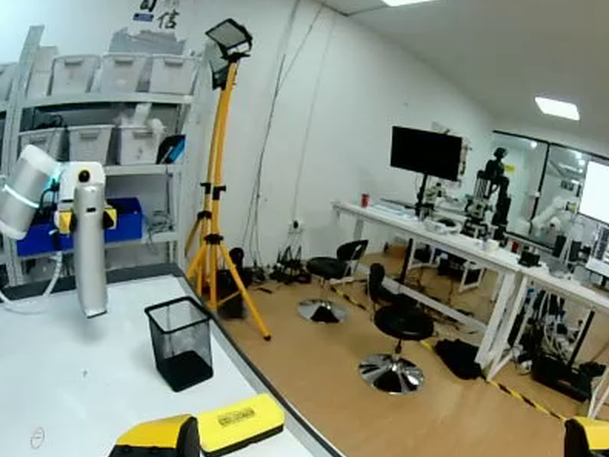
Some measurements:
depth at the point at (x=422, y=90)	3.8 m
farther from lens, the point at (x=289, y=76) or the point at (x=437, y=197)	the point at (x=437, y=197)
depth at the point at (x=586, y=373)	1.6 m
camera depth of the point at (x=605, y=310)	1.0 m
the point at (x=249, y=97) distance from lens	2.6 m
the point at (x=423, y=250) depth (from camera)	3.7 m
